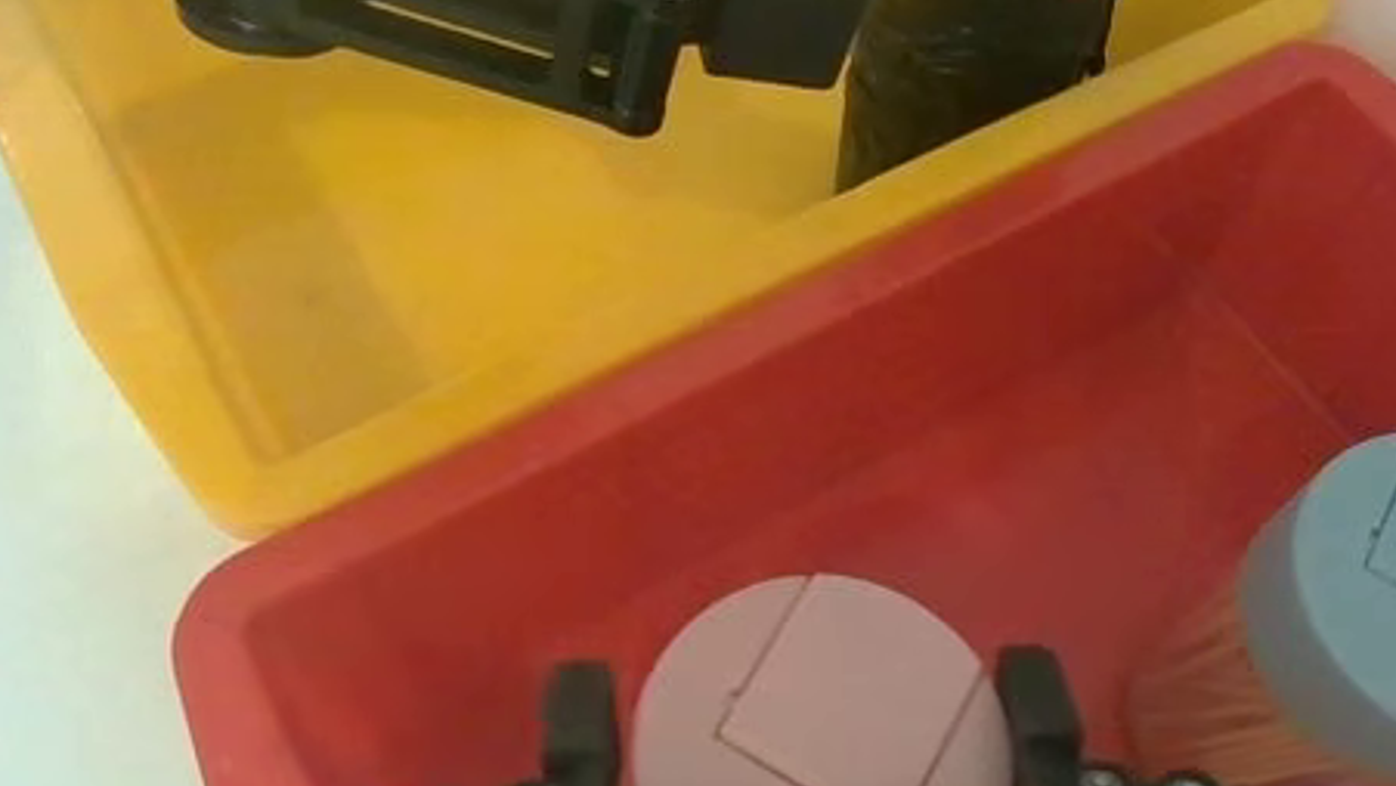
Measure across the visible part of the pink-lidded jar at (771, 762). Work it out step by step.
Physical span ≈ 5.0 cm
Edge pixels: (629, 762), (1007, 762)
Span in the image = 1007 - 629 = 378 px
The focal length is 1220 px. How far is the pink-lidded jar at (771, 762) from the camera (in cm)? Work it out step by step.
Distance from the camera = focal length · physical span / span in the image = 1220 · 5.0 / 378 = 16.1 cm
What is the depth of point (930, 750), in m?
0.161
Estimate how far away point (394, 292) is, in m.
0.282
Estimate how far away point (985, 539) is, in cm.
26.0
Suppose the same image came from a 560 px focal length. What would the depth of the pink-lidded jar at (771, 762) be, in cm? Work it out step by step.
Distance from the camera = focal length · physical span / span in the image = 560 · 5.0 / 378 = 7.4 cm
